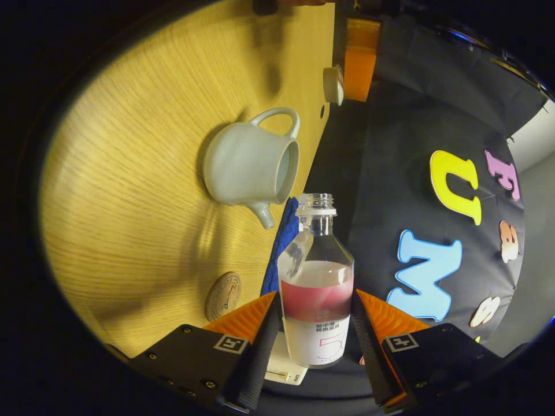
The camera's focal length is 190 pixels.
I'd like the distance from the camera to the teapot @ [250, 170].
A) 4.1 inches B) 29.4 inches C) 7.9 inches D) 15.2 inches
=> A)
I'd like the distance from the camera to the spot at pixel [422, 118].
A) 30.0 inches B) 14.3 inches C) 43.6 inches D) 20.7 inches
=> D)
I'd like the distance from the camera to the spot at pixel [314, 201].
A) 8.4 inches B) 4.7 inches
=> B)
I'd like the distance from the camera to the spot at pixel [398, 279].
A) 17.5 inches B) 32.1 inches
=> A)
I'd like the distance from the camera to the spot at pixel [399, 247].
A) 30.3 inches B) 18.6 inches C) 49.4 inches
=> B)
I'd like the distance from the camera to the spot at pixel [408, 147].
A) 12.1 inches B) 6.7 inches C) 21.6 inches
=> C)
